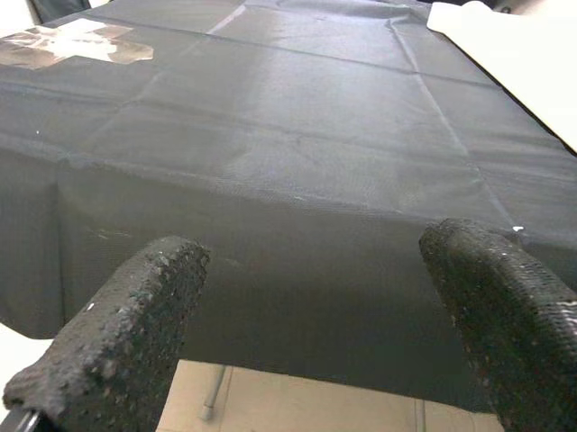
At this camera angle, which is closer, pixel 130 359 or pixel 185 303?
pixel 130 359

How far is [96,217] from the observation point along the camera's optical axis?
0.214 m

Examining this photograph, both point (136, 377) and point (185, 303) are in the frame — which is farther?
point (185, 303)

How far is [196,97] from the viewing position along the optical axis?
0.307 metres

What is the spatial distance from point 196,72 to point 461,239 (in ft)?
1.082

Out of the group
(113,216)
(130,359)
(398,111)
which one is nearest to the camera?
(130,359)

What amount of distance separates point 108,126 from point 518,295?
263mm

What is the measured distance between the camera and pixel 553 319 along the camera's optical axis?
0.194ft

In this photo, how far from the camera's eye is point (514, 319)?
0.066 metres

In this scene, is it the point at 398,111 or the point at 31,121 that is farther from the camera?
the point at 398,111

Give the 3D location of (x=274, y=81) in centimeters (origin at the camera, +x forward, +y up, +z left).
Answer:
(36.3, 13.4, 1.6)

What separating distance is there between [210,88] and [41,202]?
0.172 meters

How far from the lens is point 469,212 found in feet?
0.779

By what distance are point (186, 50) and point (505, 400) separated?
1.374 feet

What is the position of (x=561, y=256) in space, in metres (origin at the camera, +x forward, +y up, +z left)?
(0.219, -0.025, -0.163)

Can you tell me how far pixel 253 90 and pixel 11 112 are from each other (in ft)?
0.610

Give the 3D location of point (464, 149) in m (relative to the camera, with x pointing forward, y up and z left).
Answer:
(0.307, 0.055, -0.147)

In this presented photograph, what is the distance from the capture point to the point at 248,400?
801mm

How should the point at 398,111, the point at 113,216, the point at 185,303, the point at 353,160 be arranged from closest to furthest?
the point at 185,303, the point at 113,216, the point at 353,160, the point at 398,111

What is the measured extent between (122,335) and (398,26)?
0.707m

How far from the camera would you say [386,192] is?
0.789ft

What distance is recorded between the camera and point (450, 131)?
330 millimetres

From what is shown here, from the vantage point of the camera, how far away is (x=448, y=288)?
0.293ft
